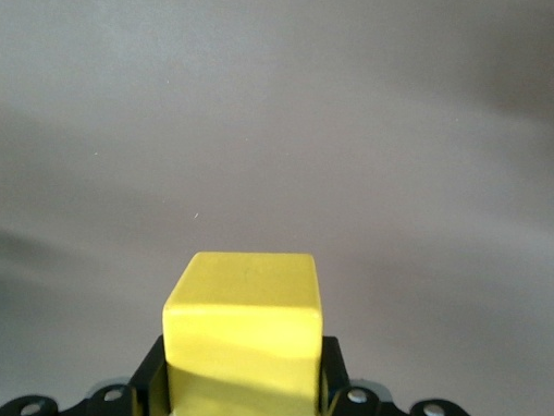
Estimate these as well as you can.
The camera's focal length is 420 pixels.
Operator: More than 40 inches between the camera and the spot at 84,16? Yes or no?
Robot: No
Operator: Give the depth of the spot at 368,38 relative to the camera. (in inches)
Robot: 16.1 inches
Operator: Using depth, how far is the spot at 368,38 from the spot at 158,85? (in inches)
Robot: 8.7 inches
Operator: i need the depth for the spot at 395,171
(in inches)
Robot: 17.0 inches
Operator: How far is the spot at 84,16 from the spot at 359,21? (in inches)
Robot: 11.2 inches
Operator: Depth estimate for the spot at 423,163, please. (in inches)
Robot: 16.8 inches
Operator: Range to the spot at 499,380? (in inches)
Robot: 18.1 inches
